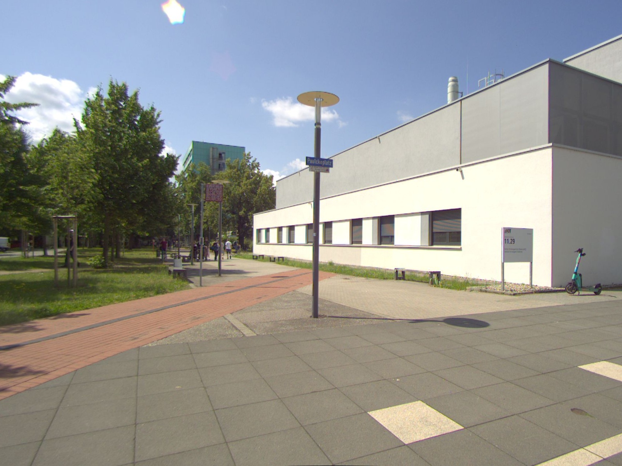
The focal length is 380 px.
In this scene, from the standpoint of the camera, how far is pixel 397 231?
1913cm

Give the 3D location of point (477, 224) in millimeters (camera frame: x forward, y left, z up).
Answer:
(14215, -6352, 314)

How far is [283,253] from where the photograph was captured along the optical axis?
34.7 meters

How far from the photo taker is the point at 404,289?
36.8 ft

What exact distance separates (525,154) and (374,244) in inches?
382

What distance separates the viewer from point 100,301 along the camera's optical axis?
8.77 meters

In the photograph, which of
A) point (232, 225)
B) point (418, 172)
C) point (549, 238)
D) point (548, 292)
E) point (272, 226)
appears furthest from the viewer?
point (232, 225)

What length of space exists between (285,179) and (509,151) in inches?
1170

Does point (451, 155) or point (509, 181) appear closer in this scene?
point (509, 181)

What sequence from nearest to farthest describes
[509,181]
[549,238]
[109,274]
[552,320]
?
1. [552,320]
2. [549,238]
3. [509,181]
4. [109,274]

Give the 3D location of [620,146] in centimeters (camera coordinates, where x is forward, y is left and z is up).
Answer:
(1597, -1354, 362)

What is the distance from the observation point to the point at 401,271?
50.8 ft

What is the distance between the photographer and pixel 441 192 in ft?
52.9

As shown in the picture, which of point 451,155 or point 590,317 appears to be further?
point 451,155

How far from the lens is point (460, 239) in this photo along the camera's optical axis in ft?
49.2

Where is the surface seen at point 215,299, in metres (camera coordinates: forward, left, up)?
(9.15, 2.24, -1.51)

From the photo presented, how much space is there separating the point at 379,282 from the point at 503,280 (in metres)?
4.27

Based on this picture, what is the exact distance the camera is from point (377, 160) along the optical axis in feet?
80.5

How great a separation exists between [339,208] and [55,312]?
1861 centimetres

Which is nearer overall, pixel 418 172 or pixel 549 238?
pixel 549 238

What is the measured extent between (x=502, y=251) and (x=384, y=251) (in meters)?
9.34

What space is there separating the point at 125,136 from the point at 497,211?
55.2 ft

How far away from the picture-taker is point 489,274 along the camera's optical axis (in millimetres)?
13709
